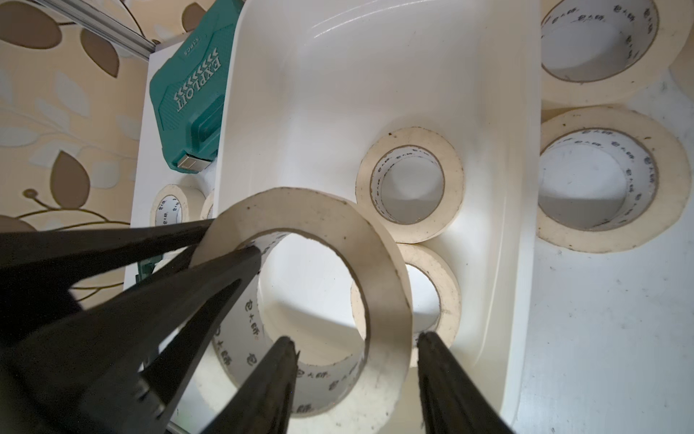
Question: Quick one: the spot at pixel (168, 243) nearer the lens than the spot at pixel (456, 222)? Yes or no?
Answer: Yes

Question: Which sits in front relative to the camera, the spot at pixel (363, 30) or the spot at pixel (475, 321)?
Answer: The spot at pixel (475, 321)

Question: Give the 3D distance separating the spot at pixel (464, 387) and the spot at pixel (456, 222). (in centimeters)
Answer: About 22.2 centimeters

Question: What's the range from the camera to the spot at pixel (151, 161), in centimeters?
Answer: About 51.7 centimeters

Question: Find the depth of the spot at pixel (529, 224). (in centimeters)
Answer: About 16.9 centimeters

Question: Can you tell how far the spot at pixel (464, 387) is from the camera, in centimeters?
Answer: About 6.7 centimeters

